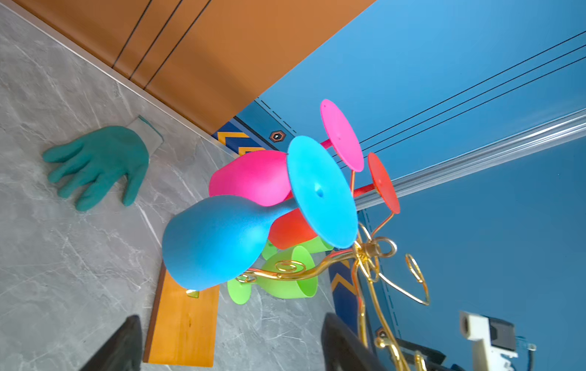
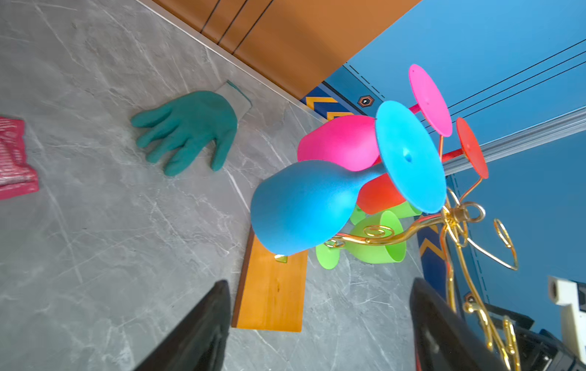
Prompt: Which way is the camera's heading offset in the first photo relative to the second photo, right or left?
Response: right

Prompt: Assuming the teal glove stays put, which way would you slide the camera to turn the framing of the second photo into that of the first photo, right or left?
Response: right

